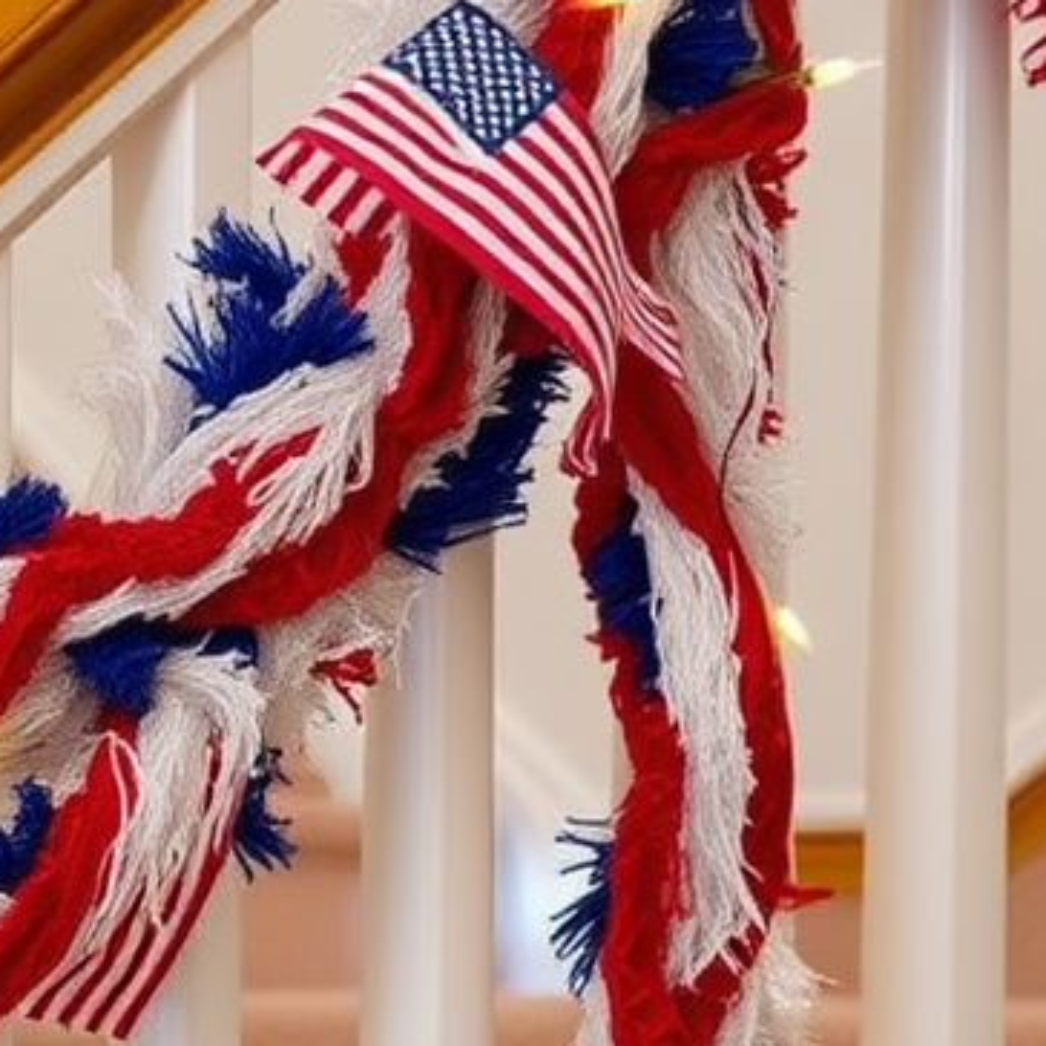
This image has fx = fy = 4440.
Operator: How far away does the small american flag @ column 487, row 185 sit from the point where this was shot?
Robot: 1.26 metres
